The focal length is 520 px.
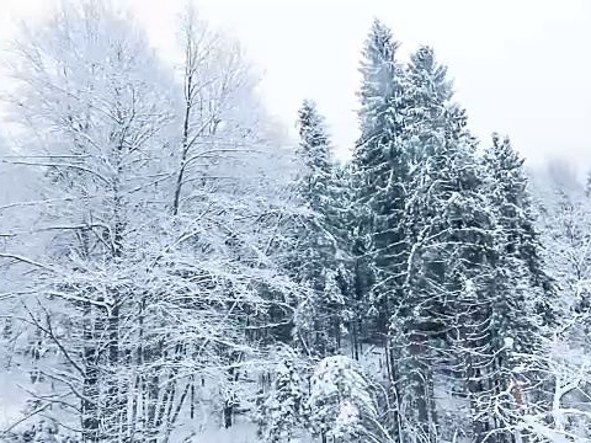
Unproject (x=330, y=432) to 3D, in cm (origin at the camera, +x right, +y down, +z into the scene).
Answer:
(81, 486, 1186)

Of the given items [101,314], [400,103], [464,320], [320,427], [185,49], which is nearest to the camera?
[101,314]

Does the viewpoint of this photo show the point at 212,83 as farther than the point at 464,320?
No

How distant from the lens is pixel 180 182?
8714 millimetres

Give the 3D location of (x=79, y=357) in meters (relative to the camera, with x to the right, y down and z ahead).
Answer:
(-3.22, 2.04, 7.96)

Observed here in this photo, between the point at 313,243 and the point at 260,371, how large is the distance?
11.5 meters

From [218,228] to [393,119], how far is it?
38.3 feet

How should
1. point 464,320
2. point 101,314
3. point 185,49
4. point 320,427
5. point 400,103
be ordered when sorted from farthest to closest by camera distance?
point 400,103, point 464,320, point 320,427, point 185,49, point 101,314

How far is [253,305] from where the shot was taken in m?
8.43

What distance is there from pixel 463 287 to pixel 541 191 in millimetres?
28687

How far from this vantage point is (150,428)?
7.72m

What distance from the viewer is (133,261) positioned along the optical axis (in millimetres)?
7633

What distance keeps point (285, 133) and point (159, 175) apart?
9.42 ft

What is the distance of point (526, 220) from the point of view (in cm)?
1957

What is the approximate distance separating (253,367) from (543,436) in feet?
15.4

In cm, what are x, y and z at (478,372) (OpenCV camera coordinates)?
(606, 500, 1678)

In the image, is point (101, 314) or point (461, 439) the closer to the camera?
point (101, 314)

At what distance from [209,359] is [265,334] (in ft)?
13.7

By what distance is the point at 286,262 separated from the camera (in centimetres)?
1238

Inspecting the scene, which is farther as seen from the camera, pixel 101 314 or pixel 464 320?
pixel 464 320

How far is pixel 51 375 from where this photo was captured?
298 inches

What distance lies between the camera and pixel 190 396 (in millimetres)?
9489

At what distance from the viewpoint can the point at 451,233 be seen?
15191 millimetres
